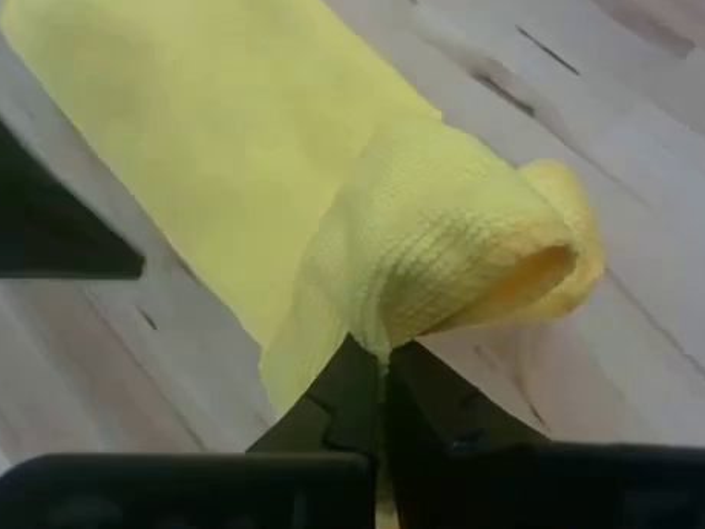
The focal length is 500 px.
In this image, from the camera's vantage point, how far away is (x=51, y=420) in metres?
0.209

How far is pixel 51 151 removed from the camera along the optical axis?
222mm

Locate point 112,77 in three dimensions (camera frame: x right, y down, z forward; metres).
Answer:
(-0.099, -0.077, 0.197)

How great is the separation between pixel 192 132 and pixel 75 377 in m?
0.118

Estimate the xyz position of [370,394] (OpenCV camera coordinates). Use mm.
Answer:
(2, 20, 75)

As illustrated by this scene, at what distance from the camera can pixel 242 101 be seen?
191mm

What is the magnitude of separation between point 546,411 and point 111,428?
0.562 feet

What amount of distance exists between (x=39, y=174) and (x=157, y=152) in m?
0.068

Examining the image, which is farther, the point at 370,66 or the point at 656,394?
the point at 370,66

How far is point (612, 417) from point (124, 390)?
185 millimetres

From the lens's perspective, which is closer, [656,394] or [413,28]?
[656,394]

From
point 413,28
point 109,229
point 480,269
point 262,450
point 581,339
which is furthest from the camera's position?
point 413,28

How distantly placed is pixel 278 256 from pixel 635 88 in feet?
0.454

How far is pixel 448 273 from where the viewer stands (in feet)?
0.319

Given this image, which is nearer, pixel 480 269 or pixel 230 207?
pixel 480 269

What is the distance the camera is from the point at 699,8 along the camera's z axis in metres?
0.175

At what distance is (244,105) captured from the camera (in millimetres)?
191

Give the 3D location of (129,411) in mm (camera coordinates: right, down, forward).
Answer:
(-94, 62, 202)

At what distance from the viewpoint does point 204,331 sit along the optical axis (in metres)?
0.199

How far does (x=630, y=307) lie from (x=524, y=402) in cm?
4.7

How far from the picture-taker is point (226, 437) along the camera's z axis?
19.3 centimetres

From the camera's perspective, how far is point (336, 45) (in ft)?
0.621

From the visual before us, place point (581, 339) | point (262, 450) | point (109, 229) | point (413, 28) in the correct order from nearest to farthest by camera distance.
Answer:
point (262, 450) < point (109, 229) < point (581, 339) < point (413, 28)
